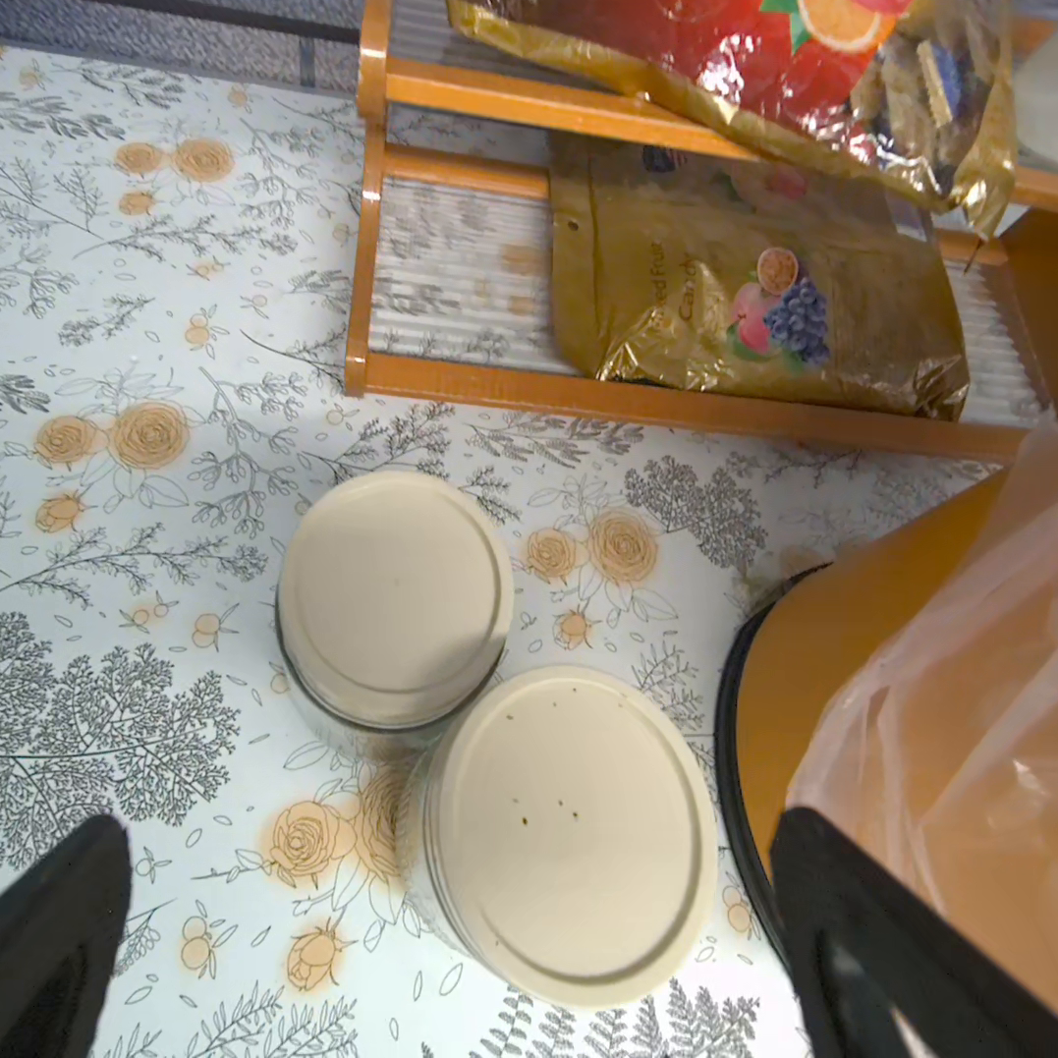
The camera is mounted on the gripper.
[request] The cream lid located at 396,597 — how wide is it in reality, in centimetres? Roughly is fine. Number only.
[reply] 8
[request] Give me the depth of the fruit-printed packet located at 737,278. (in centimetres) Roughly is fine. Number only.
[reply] 40
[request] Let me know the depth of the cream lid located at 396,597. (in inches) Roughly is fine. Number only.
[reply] 9
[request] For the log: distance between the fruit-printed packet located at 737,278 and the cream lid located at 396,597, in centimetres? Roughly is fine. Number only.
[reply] 30
